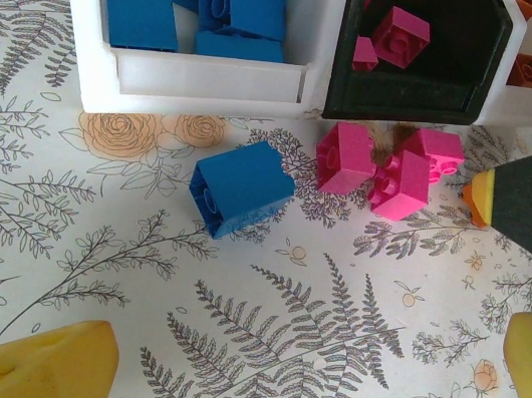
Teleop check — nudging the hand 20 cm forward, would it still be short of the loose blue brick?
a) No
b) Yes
a

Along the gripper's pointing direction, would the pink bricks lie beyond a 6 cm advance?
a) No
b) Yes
b

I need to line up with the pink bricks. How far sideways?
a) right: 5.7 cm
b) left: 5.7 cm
a

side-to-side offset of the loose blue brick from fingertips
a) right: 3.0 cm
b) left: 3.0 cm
b

